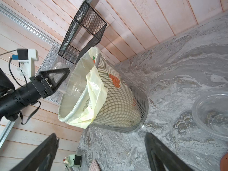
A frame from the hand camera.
The spot at (76, 118) and the spot at (151, 108): which of them is farther from the lens?
Answer:
spot at (151, 108)
Work out how far the spot at (91, 107) is from the camera's viewpoint. (in millimeters) Digits only.
Answer:
226
What's the as-the-crow-flies distance from the spot at (76, 118) to the spot at (107, 5)? (in millimeters) Digits only.
Answer:
473
Does the gap between the lens and the spot at (41, 80) exceed 100 mm?
Answer:
yes
Please report the distance between the lens and the spot at (4, 18). (in millimeters) Digits only.
Answer:
534
Quick one: depth of the spot at (107, 5)? (in millimeters) Digits only.
Answer:
440
i need the depth for the spot at (12, 133)
(in millimeters) Digits only.
Answer:
495
